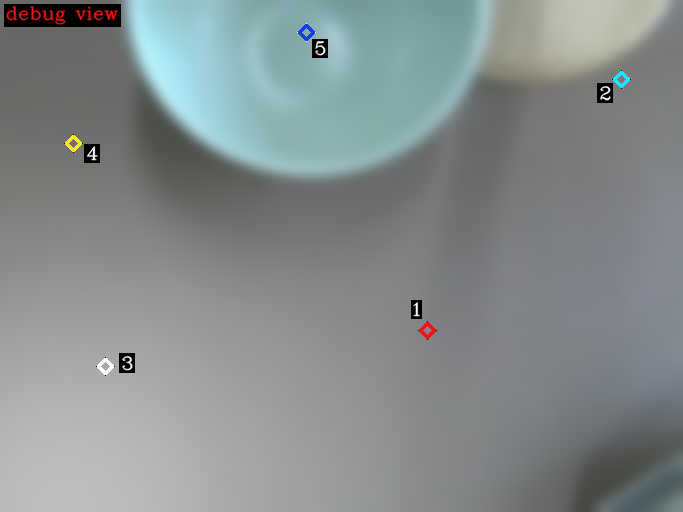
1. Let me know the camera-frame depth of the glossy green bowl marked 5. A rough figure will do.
Depth: 35 centimetres.
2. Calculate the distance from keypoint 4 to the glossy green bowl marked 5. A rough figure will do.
My estimate is 11 centimetres.
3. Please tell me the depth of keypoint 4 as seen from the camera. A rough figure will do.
It's 34 centimetres away.
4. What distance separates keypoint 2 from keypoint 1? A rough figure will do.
I'd say 15 centimetres.
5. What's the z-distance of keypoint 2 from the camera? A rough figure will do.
Approximately 35 centimetres.
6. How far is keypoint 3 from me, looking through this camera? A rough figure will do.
33 centimetres.
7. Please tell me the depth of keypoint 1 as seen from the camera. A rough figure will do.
34 centimetres.
